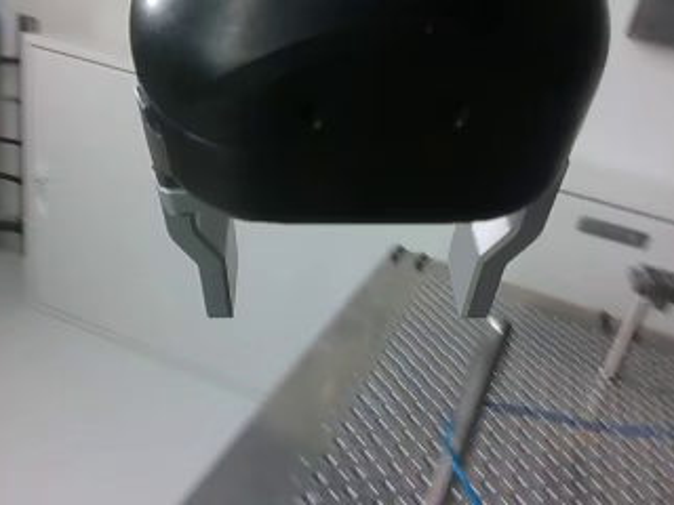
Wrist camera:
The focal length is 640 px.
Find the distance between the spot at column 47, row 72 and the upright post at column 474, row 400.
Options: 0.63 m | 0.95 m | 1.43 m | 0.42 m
1.43 m
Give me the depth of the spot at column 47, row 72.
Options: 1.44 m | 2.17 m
1.44 m
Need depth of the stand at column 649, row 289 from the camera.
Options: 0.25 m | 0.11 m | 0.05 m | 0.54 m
0.54 m
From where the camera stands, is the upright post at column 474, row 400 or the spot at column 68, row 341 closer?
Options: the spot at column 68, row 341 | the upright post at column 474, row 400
the upright post at column 474, row 400
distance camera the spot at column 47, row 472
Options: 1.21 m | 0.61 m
1.21 m
